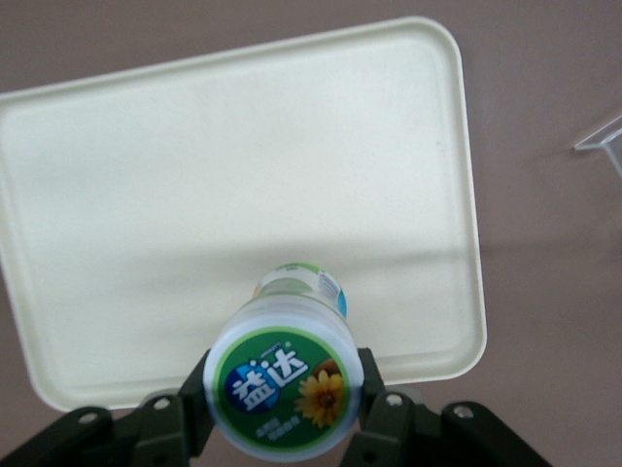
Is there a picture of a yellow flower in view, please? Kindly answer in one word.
Yes
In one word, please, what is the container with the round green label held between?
Jaws
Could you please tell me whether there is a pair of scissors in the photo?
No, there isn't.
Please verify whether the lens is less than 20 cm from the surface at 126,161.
No
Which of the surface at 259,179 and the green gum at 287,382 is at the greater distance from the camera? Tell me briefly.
The surface at 259,179, it's more distant.
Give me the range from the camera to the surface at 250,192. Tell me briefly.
Approximately 29.0 cm.
